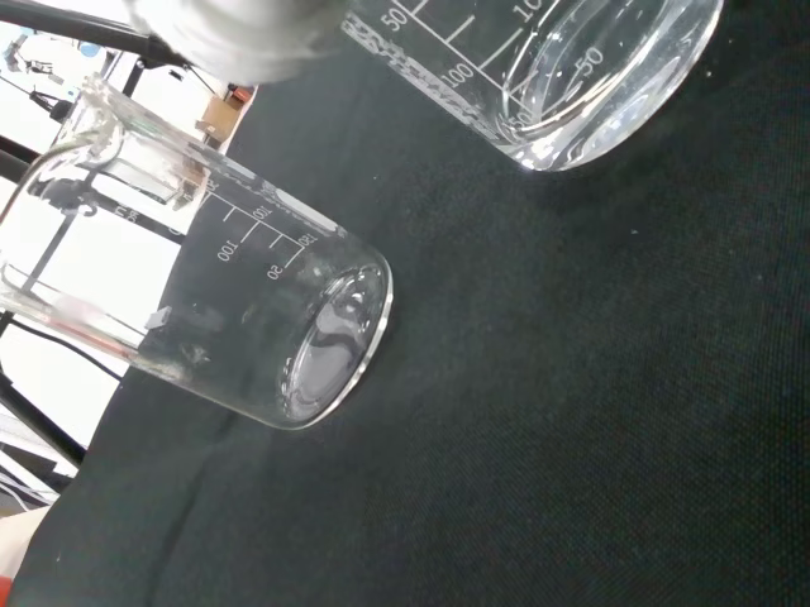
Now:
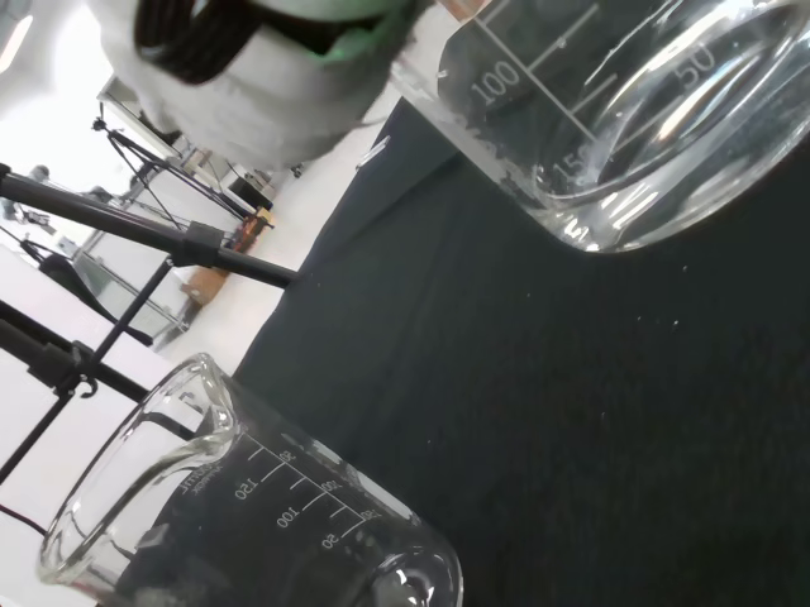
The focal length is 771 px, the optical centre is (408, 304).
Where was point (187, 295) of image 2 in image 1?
[204, 132]
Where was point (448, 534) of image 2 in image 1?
[391, 256]
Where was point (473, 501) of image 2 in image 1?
[413, 222]
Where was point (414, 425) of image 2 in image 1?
[367, 172]
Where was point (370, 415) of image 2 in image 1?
[331, 174]
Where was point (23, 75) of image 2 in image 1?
out of view
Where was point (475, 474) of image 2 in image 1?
[415, 199]
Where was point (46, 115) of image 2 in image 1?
out of view
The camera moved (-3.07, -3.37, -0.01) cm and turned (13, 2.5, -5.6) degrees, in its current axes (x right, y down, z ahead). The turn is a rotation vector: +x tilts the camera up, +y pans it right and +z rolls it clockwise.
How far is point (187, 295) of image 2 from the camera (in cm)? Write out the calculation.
In image 1: (204, 132)
Lens distortion: small
Without the rotation = (204, 132) rotated by (-13, -2.5, 5.6) degrees = (183, 288)
Shift in y = 288 - 295 = -7 px, too small to triangulate
Depth ~ 395.4 cm
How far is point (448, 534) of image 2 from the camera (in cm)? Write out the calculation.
In image 1: (391, 256)
Lens distortion: small
Without the rotation = (391, 256) rotated by (-13, -2.5, 5.6) degrees = (353, 429)
Shift in y = 429 - 534 = -105 px
Pixels from centre = 429 - 304 = 125 px
Depth = (focal length * move down - pixels from centre * move ahead) / shift = (771 * (-3.37) - 125 * (-0.01)) / (-105) = (-2598.27 - (-1.25)) / (-105) = -2597.02 / (-105) = 24.7 cm
